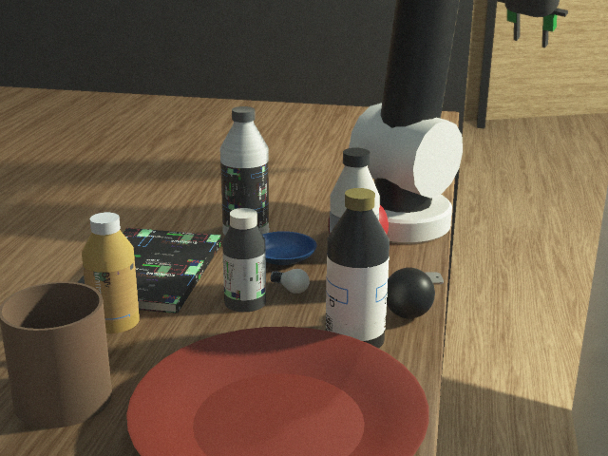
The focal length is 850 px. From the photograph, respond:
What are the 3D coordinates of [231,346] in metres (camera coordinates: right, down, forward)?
(-0.074, 0.120, 0.859)

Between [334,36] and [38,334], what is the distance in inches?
44.48

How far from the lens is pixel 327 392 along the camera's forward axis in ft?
2.659

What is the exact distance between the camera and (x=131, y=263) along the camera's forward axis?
0.904 metres

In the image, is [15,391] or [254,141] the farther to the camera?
[254,141]

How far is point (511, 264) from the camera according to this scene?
2.677 meters

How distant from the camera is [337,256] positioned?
2.779ft

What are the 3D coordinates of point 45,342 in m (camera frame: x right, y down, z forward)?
(-0.222, 0.098, 0.728)

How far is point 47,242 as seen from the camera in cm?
112.9

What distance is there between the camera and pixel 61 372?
744 millimetres

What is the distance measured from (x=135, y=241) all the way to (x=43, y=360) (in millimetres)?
381

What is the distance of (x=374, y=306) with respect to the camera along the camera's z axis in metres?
0.865

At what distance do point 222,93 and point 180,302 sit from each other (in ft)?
2.993

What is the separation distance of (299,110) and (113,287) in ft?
2.961

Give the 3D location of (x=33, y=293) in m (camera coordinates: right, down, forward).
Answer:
(-0.254, 0.061, 0.798)

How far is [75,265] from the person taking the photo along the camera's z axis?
42.02 inches

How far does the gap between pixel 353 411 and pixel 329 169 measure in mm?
672

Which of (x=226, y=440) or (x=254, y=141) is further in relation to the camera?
(x=254, y=141)

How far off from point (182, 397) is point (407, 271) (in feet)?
0.946

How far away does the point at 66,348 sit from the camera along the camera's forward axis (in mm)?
737
